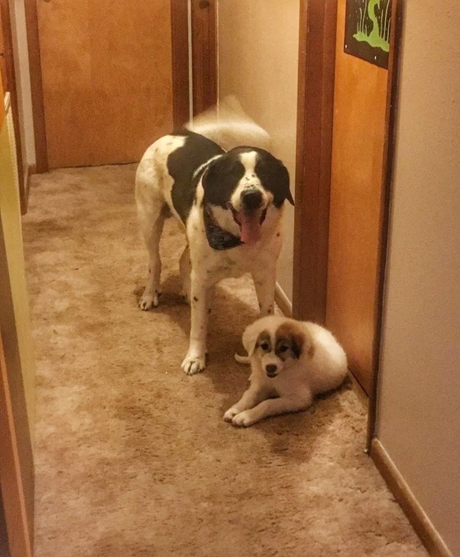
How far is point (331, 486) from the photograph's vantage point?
78.6 inches

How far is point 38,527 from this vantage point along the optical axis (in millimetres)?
1866

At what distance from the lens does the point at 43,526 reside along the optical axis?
1.87m

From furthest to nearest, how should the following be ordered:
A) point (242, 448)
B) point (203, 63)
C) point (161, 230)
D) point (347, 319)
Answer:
1. point (203, 63)
2. point (161, 230)
3. point (347, 319)
4. point (242, 448)

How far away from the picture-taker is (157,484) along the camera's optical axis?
2.02 meters

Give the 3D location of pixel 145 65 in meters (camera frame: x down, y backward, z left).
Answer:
(-1.40, -4.89, 0.55)

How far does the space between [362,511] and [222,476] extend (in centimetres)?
39

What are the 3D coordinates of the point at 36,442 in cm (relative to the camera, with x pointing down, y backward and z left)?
(49, -221, 58)

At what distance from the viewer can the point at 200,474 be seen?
80.8 inches

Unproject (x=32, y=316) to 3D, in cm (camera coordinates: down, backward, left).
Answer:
(15, -300, 80)

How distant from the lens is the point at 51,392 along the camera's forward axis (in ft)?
8.14

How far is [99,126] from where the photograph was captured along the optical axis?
4.98m

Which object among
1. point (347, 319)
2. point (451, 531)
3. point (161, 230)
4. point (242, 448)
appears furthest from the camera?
point (161, 230)

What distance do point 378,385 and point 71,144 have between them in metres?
3.50

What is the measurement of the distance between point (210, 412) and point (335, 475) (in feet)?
1.57

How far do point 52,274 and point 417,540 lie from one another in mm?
2147

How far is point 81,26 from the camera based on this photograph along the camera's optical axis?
185 inches

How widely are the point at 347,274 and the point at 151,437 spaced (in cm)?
85

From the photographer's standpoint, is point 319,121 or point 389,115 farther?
point 319,121

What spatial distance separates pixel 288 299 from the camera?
2990 millimetres

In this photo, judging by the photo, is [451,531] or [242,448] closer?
[451,531]

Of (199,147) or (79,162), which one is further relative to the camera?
(79,162)

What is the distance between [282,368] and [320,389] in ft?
0.83
